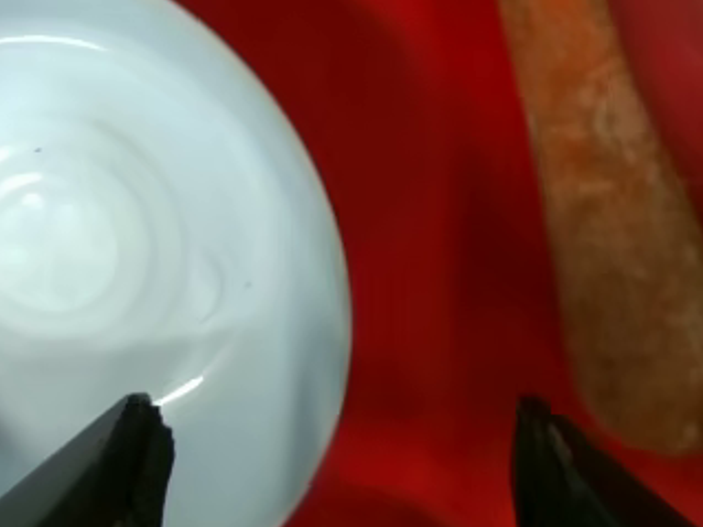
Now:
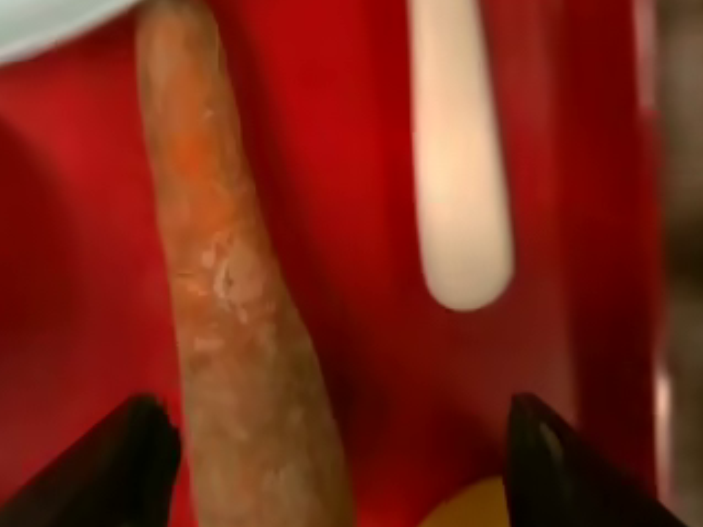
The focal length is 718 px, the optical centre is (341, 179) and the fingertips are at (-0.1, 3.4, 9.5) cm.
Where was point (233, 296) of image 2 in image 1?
[618, 133]
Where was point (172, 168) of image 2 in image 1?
[541, 11]
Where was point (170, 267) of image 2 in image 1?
[536, 122]
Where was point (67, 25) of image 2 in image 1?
out of view
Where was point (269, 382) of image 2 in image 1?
[662, 221]
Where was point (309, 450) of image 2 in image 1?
out of view
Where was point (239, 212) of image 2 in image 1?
[613, 50]
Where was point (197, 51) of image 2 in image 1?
out of view
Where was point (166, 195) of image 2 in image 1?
[536, 39]
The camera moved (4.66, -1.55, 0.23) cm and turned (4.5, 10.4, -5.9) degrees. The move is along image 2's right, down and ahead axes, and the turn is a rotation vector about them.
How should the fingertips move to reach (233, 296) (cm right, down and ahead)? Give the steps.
In image 1: (618, 133)
Lens distortion: small
With the camera's turn undone = (618, 133) rotated by (-4.5, -10.4, 5.9) degrees = (477, 211)
Shift in x = 477 - 233 = 244 px
Pixels from centre = 477 - 341 = 136 px
Depth = (focal length * move right - pixels from centre * move ahead) / shift = (718 * 4.66 - 136 * 0.23) / 244 = (3345.88 - 31.28) / 244 = 3314.6 / 244 = 13.6 cm
Right of the camera = (x - centre x) * depth / focal length = (233 - 341) * 13.6 / 718 = -2.0 cm
Down from the camera = (y - centre y) * depth / focal length = (296 - 179) * 13.6 / 718 = 2.2 cm
From the fingertips = (right, down, depth) - fingertips = (-2.0, 2.2, 13.6) - (-0.1, 3.4, 9.5) = (-1.9, -1.2, 4.1) cm
Is that point where the fingertips would close? no
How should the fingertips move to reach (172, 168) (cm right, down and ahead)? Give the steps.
In image 1: (541, 11)
Lens distortion: small
With the camera's turn undone = (541, 11) rotated by (-4.5, -10.4, 5.9) degrees = (417, 88)
Shift in x = 417 - 172 = 245 px
Pixels from centre = 417 - 341 = 76 px
Depth = (focal length * move right - pixels from centre * move ahead) / shift = (718 * 4.66 - 76 * 0.23) / 245 = (3345.88 - 17.48) / 245 = 3328.4 / 245 = 13.6 cm
Right of the camera = (x - centre x) * depth / focal length = (172 - 341) * 13.6 / 718 = -3.2 cm
Down from the camera = (y - centre y) * depth / focal length = (168 - 179) * 13.6 / 718 = -0.2 cm
From the fingertips = (right, down, depth) - fingertips = (-3.2, -0.2, 13.6) - (-0.1, 3.4, 9.5) = (-3.1, -3.6, 4.1) cm
Is that point where the fingertips would close? no
